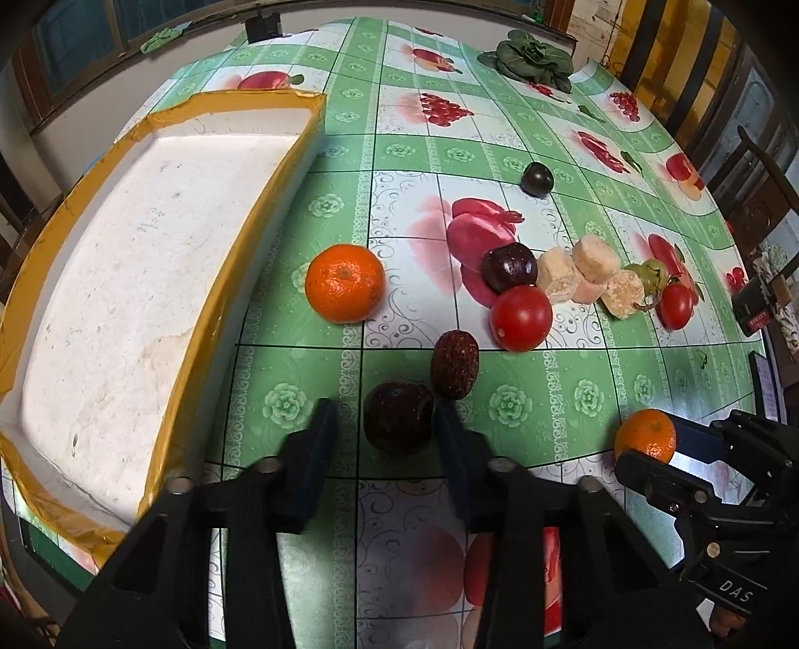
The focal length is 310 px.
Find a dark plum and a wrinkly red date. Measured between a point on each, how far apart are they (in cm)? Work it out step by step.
Dark plum: at (398, 417), depth ≈ 10.7 cm
Wrinkly red date: at (454, 364), depth ≈ 12.1 cm
Offset across the image ≈ 2.9 cm
Depth offset = 12.1 - 10.7 = 1.4 cm
Total distance = √(offset across the image² + depth offset²) = √(2.9² + 1.4²) = 3.2 cm
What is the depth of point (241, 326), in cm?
14.2
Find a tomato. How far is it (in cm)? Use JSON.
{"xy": [521, 318], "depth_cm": 12.4}
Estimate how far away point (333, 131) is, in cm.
22.8
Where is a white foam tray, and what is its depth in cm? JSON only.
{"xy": [125, 279], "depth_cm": 14.5}
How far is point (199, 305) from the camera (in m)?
0.143
